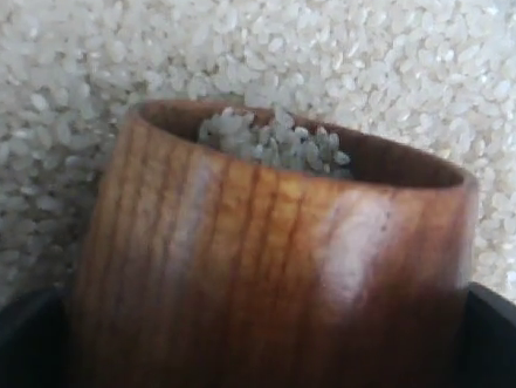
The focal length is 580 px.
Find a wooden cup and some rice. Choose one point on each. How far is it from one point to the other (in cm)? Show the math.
Wooden cup: at (265, 314), depth ≈ 7.9 cm
Rice: at (18, 48), depth ≈ 11.9 cm
Offset in the image plane ≈ 6.8 cm
Depth offset = 11.9 − 7.9 = 4.0 cm
Distance = √(offset in the image plane² + depth offset²) = √(6.8² + 4.0²) = 7.9 cm
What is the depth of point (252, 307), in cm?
7.9
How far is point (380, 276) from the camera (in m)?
0.082
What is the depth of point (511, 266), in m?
0.160
